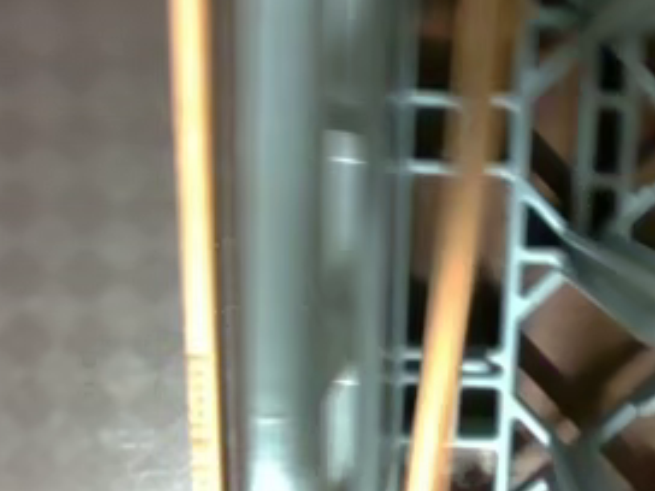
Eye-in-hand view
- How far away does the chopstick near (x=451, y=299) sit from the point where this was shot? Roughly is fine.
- 185 millimeters.
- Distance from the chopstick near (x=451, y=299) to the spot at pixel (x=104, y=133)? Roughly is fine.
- 95 millimeters.
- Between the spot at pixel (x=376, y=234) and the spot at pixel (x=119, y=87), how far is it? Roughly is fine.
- 83 millimeters.
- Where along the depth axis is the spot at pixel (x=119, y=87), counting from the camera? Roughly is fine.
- 203 millimeters.
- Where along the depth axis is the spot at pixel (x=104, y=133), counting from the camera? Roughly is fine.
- 205 millimeters.
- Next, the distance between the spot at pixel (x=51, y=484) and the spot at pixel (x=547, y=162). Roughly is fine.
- 155 millimeters.
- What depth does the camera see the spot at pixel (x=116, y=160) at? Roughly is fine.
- 205 millimeters.
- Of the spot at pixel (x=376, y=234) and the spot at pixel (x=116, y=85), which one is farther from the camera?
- The spot at pixel (x=116, y=85).
